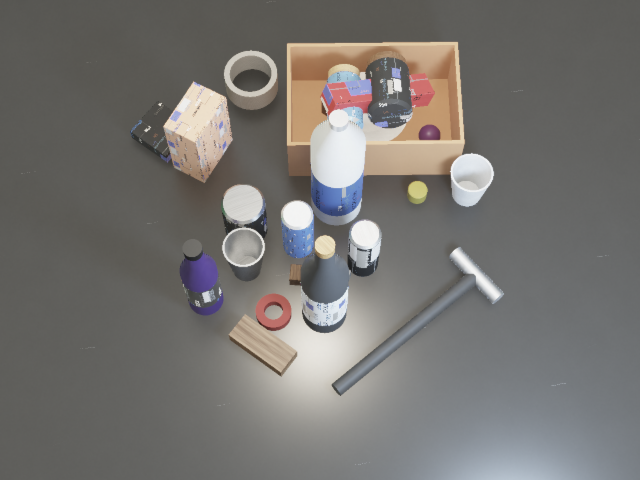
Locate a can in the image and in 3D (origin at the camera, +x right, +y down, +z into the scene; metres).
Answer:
[364, 247], at (0.072, 0.012, 1.877)

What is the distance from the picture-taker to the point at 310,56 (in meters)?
2.066

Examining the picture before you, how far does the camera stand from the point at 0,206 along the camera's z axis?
2050 mm

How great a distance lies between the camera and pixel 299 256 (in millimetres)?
2000

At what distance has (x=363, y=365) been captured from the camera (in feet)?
6.272

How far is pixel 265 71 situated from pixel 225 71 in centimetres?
8.5

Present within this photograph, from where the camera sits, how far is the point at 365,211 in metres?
2.046

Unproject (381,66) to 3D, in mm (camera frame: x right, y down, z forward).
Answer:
(106, -300, 2002)

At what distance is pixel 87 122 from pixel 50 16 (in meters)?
0.244

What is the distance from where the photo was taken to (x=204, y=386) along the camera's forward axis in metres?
1.924

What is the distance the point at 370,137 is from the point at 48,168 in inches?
22.80

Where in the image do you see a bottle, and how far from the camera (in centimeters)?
(337, 169), 182.9 centimeters

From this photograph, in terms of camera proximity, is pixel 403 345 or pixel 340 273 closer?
pixel 340 273

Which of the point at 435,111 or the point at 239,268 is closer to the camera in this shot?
the point at 239,268

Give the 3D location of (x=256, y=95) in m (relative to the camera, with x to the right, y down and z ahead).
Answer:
(-0.114, -0.259, 2.080)

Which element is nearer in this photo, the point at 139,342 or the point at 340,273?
the point at 340,273

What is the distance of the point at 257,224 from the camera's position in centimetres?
194.4

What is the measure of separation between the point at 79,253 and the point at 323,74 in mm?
546

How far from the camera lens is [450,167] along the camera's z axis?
2048mm
